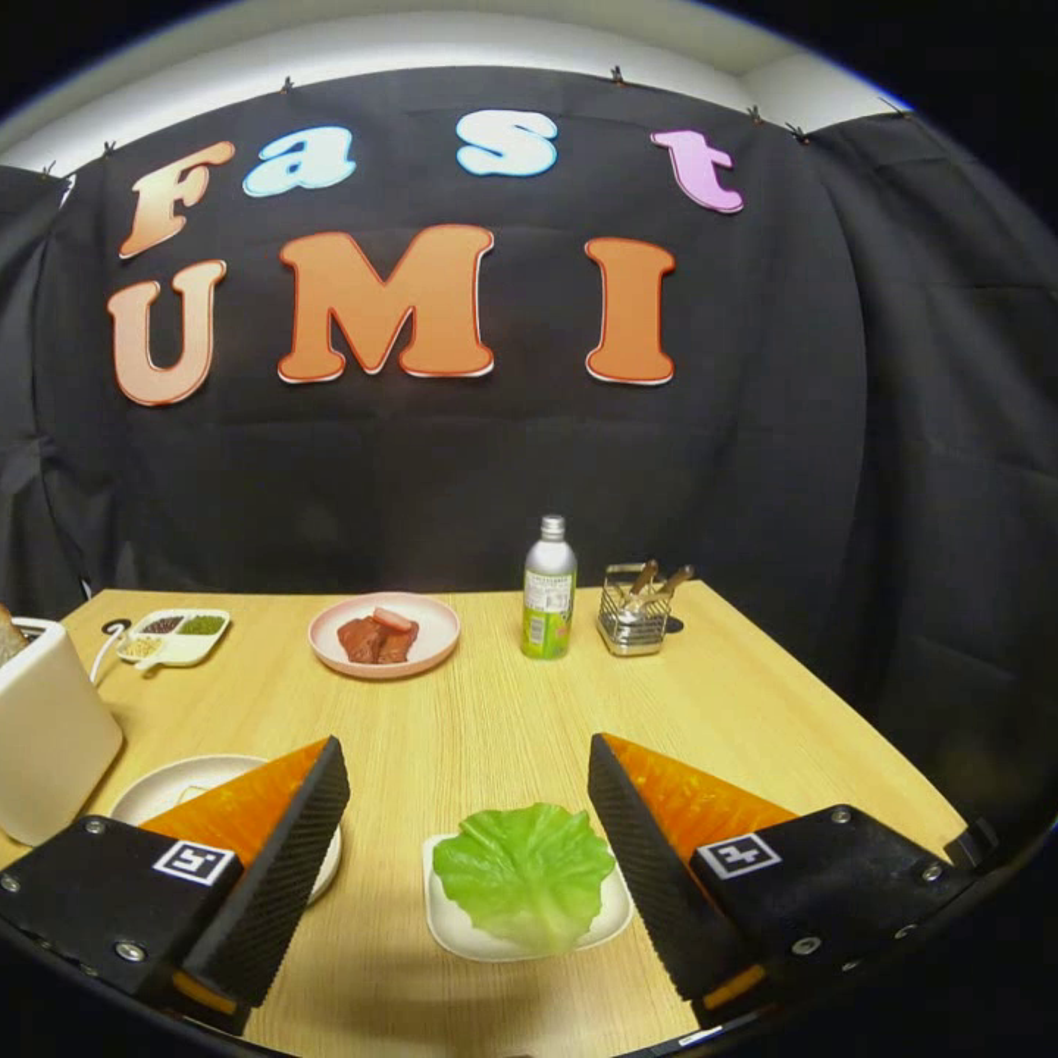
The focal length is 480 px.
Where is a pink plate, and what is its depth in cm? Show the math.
Pixel: (329, 638)
Opposite edges: (309, 635), (459, 635)
Size in the image = 459 - 309 = 150 px
Actual size ≈ 20.7 cm
Depth = focal length * actual size / size in the image = 480 * 20.7 / 150 = 66.2 cm
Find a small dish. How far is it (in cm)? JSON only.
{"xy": [180, 637], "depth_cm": 58.9}
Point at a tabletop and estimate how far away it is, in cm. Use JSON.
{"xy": [456, 719], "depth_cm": 48.3}
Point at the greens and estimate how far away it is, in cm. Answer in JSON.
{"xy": [526, 875], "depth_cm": 27.1}
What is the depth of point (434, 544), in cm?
87.6
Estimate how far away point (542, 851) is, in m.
0.294
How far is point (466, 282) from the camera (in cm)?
68.1
